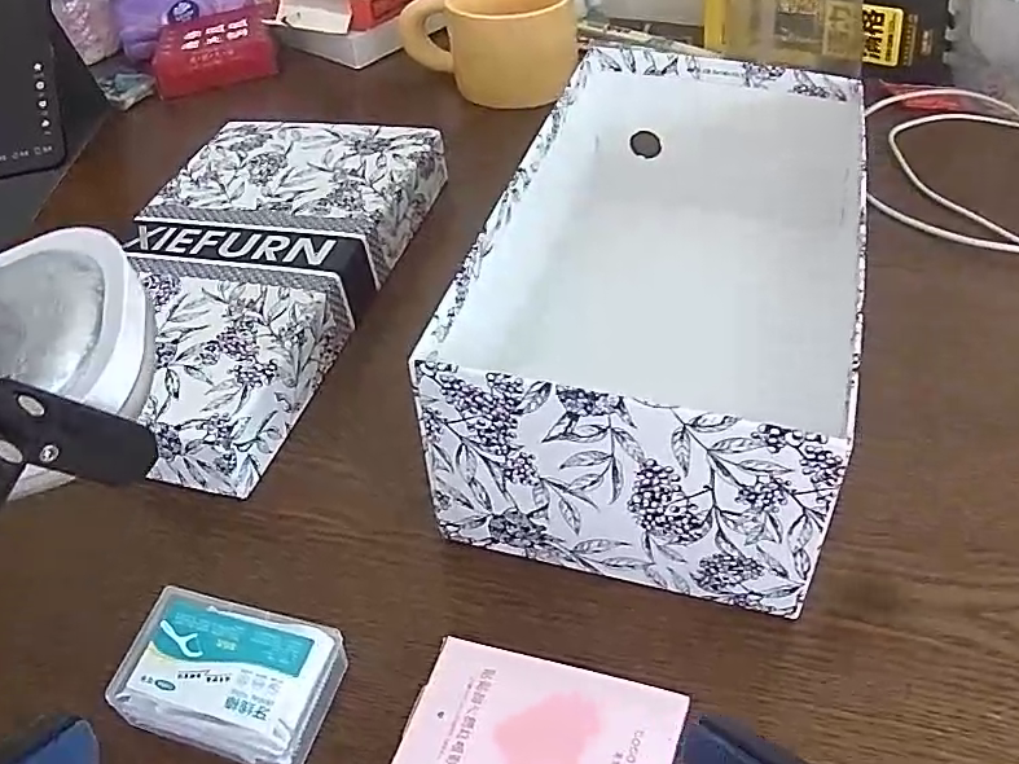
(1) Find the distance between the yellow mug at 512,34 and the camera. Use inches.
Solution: about 24.0in
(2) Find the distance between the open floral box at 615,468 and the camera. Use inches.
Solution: about 13.2in
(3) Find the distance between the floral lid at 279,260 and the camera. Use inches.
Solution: about 19.8in
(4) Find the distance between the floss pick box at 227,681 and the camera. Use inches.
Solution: about 13.9in
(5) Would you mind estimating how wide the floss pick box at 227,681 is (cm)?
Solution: about 5.8cm
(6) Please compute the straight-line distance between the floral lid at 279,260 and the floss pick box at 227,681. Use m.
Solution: about 0.247m
